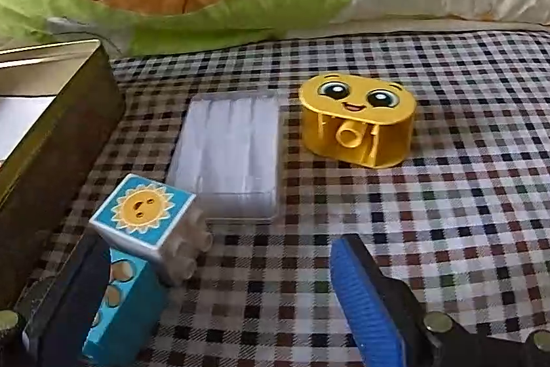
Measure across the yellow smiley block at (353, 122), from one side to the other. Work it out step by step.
Physical size ≈ 4.6 cm
Edges: (347, 161), (362, 76)
Size in the image = √((362 − 347)² + (161 − 76)²) = 86 px
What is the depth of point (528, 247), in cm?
13.8
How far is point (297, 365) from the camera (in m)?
0.13
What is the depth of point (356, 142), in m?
0.20
